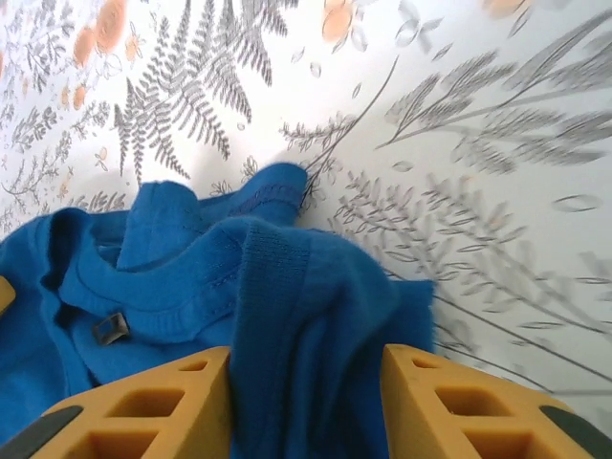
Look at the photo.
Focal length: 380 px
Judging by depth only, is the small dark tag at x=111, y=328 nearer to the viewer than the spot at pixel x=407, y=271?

nope

